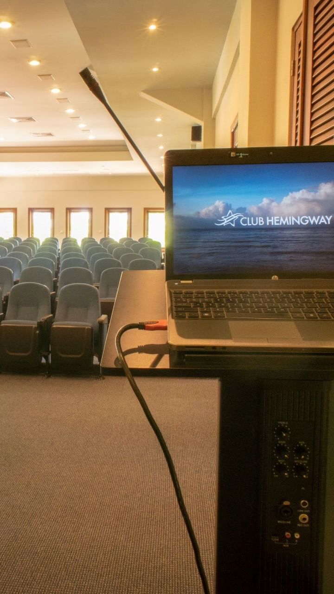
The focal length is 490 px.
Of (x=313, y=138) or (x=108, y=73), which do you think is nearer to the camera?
(x=313, y=138)

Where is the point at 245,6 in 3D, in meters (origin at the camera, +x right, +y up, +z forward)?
(0.67, 2.47, 4.16)

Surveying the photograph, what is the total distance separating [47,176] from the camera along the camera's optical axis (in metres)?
19.7

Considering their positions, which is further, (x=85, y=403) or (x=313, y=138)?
(x=85, y=403)

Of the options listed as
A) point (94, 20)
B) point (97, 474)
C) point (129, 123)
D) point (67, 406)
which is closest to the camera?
point (97, 474)

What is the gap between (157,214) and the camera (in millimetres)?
19906

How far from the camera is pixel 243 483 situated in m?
1.09

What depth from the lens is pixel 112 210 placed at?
19.9 meters

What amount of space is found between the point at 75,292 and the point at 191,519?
2.95m

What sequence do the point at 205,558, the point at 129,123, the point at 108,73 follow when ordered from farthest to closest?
the point at 129,123 → the point at 108,73 → the point at 205,558

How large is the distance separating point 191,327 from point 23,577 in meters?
1.57

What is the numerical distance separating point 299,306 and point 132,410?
9.26 feet

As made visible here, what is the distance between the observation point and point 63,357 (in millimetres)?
4328

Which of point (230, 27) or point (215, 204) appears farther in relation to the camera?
point (230, 27)

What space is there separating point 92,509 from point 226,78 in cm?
577

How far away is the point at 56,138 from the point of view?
14.1 metres

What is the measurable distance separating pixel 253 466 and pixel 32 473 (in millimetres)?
1951

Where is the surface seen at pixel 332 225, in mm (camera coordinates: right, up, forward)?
(359, 155, 1062)

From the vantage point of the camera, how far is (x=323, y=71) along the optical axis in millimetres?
2643

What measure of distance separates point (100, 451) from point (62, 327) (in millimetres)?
1579

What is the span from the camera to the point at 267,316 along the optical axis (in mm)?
936

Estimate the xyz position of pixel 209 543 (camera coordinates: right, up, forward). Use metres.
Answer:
(0.18, -1.07, 2.12)

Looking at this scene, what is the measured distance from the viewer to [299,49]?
124 inches
